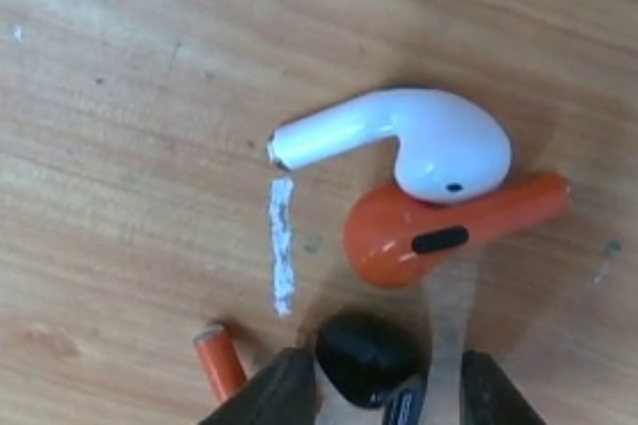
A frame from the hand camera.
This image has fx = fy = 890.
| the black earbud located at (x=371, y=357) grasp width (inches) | 0.6 |
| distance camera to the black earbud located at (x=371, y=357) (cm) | 14.1 |
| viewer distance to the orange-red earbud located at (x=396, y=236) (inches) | 4.8 |
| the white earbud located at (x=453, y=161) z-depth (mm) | 118 |
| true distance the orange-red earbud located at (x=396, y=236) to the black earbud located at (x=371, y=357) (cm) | 2.6 |
